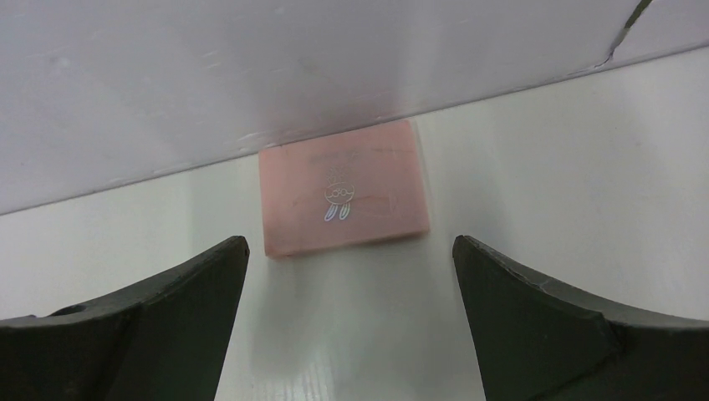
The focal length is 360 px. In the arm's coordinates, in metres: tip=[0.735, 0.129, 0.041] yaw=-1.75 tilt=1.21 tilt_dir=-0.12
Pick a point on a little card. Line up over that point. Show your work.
Little card: pixel (343, 198)
Going straight down, the gripper lands at: (349, 242)
Offset right in the image ≈ -0.002 m
Offset up in the image ≈ 0.019 m
Image right, in the arm's axes = (cos(yaw), sin(yaw)) = (cos(-1.75), sin(-1.75)) = (-0.178, -0.984)
Image up, in the arm's axes = (-sin(yaw), cos(yaw)) = (0.984, -0.178)
Move = offset right × image right + offset up × image up = -0.002 × (-0.178, -0.984) + 0.019 × (0.984, -0.178) = (0.019, -0.001) m
New position = tip + move = (0.735, 0.129) + (0.019, -0.001) = (0.754, 0.128) m
Distance to move = √(0.019² + (-0.001)²) = 0.019 m
Lined up before moving (within 0.02 m)? 0.019 < 0.02, so yes
